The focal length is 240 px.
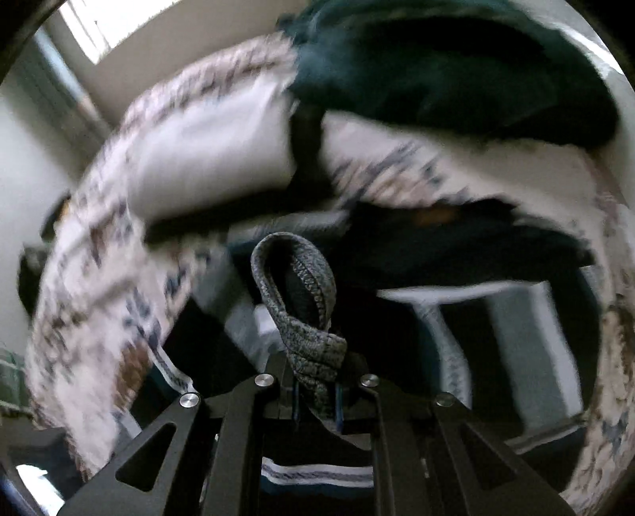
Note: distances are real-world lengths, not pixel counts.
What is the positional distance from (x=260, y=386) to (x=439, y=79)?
1.177 feet

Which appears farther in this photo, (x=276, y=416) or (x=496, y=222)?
(x=496, y=222)

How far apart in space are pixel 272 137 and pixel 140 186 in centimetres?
21.3

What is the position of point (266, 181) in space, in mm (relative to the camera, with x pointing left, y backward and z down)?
(59, -278, -105)

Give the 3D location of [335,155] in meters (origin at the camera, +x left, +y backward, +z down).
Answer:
(-0.031, -0.342, -0.170)

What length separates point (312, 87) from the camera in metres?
0.359

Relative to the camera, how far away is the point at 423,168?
0.992ft

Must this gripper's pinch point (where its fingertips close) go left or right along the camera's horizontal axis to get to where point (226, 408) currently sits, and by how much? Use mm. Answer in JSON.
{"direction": "left", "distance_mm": 31}

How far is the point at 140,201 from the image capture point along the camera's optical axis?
0.290m

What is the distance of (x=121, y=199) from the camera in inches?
15.35

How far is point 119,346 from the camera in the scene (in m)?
0.274

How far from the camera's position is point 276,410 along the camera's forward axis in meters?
0.076

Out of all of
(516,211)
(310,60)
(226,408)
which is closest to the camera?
(226,408)

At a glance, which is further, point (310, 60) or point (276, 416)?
point (310, 60)

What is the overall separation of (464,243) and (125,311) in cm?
49.3

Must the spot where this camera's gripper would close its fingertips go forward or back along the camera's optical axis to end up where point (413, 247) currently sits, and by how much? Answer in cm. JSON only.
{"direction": "forward", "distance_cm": 13.7}

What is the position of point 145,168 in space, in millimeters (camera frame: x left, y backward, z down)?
(259, -283, -151)

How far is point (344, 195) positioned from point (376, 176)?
5.5cm

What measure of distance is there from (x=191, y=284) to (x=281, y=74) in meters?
0.481

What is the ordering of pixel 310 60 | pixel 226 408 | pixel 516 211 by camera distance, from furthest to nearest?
pixel 310 60, pixel 516 211, pixel 226 408

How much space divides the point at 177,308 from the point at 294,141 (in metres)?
0.288

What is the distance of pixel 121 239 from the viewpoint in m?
0.368

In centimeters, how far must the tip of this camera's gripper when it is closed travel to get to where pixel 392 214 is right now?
20.8

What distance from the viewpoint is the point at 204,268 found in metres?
0.304

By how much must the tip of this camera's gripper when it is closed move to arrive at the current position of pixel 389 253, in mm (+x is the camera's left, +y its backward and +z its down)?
(-83, -141, -53)

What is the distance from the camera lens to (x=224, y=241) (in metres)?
0.316

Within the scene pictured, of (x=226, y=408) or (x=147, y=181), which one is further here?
(x=147, y=181)
